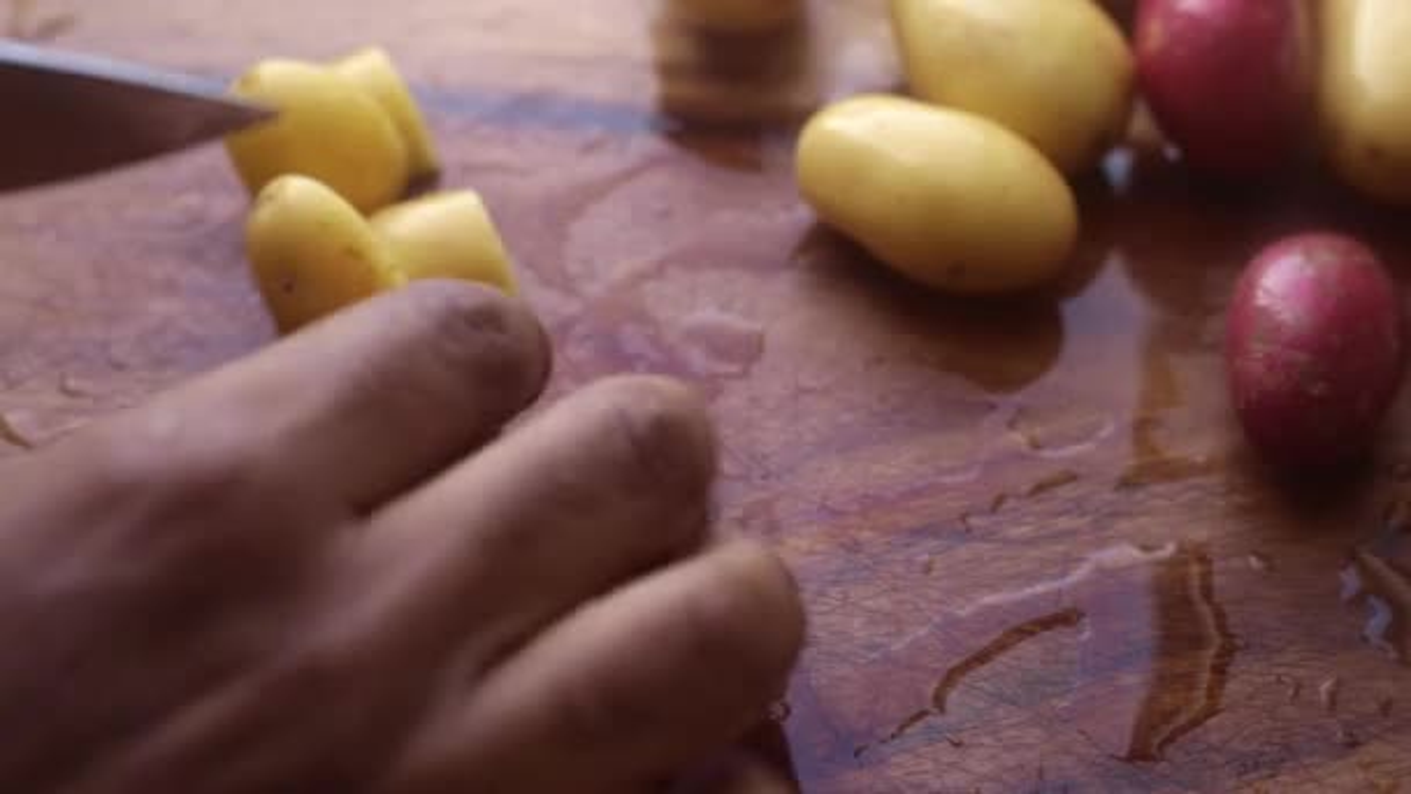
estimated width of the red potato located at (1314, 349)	3 cm
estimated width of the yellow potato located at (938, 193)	4 cm
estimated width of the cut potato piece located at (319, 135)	3 cm
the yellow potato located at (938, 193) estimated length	6 cm
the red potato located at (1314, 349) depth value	47 cm
